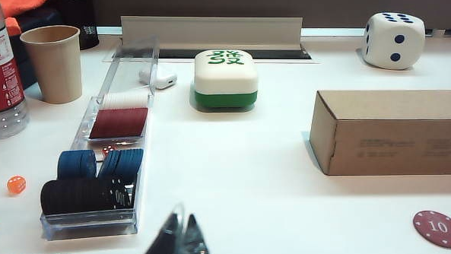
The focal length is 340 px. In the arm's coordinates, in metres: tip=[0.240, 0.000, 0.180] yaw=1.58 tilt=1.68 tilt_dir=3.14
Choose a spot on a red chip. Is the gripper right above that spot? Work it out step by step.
Red chip: pixel (433, 228)
Spot straight below the gripper: below the picture
Gap right in the picture ≈ 0.193 m
Gap up in the picture ≈ 0.156 m
Picture right, in the arm's axes = (cos(yaw), sin(yaw)) = (cos(1.58), sin(1.58)) = (-0.009, 1.000)
Picture up, in the arm's axes = (-sin(yaw), cos(yaw)) = (-1.000, -0.009)
Move = gap right × picture right + gap up × picture up = 0.193 × (-0.009, 1.000) + 0.156 × (-1.000, -0.009) = (-0.158, 0.192) m
New position = tip + move = (0.240, 0.000) + (-0.158, 0.192) = (0.082, 0.192) m
Distance to move = √((-0.158)² + 0.192²) = 0.249 m
Lined up (within 0.02 m)? 0.249 ≥ 0.02, so no
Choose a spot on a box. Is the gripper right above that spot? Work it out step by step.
Box: pixel (383, 131)
Spot straight below the gripper: below the picture
Gap right in the picture ≈ 0.170 m
Gap up in the picture ≈ 0.223 m
Picture right, in the arm's axes = (cos(yaw), sin(yaw)) = (cos(1.58), sin(1.58)) = (-0.009, 1.000)
Picture up, in the arm's axes = (-sin(yaw), cos(yaw)) = (-1.000, -0.009)
Move = gap right × picture right + gap up × picture up = 0.170 × (-0.009, 1.000) + 0.223 × (-1.000, -0.009) = (-0.225, 0.168) m
New position = tip + move = (0.240, 0.000) + (-0.225, 0.168) = (0.015, 0.168) m
Distance to move = √((-0.225)² + 0.168²) = 0.281 m
Lined up (within 0.02 m)? 0.281 ≥ 0.02, so no
